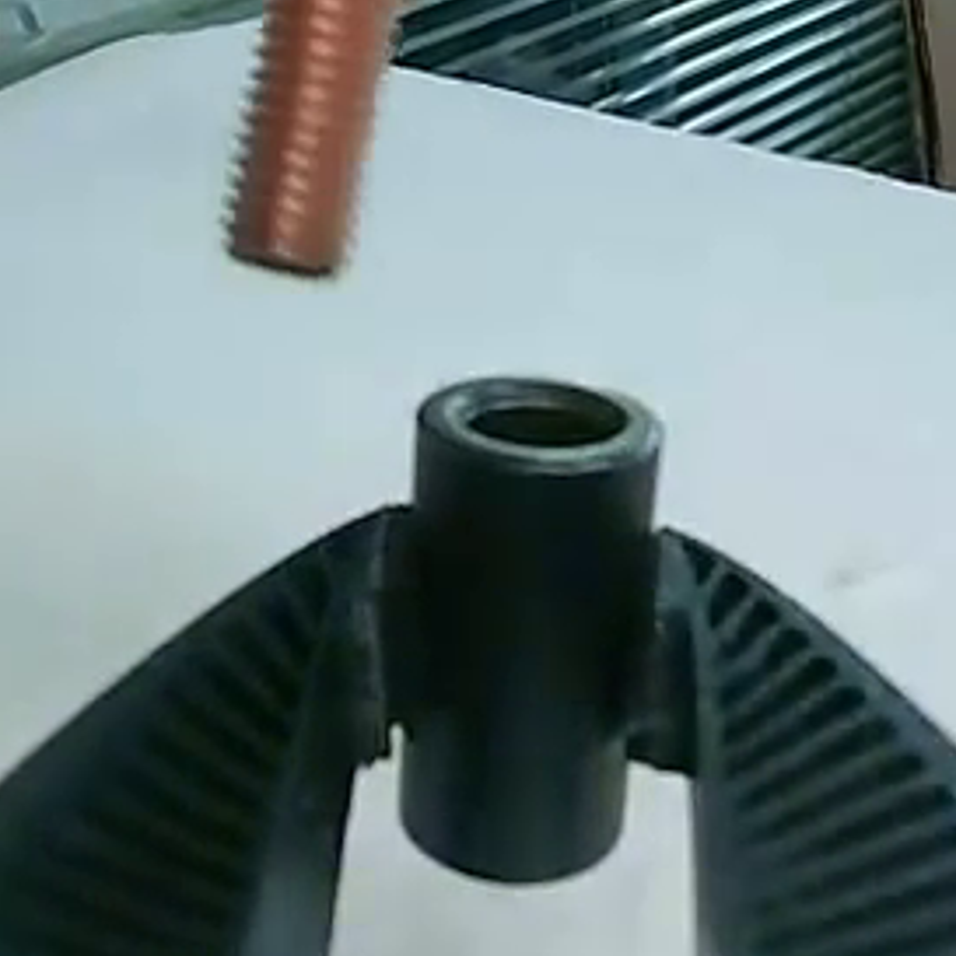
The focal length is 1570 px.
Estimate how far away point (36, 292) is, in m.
0.53
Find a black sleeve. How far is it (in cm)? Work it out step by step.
Location: (534, 523)
Edges: (500, 880), (534, 380)
Apparent span = √((534 − 500)² + (880 − 380)²) = 501 px
Actual span ≈ 4.1 cm
Depth = focal length × actual span ÷ apparent span = 1570 × 4.1 ÷ 501 = 12.8 cm
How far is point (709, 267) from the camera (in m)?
0.52
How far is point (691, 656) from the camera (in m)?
0.11
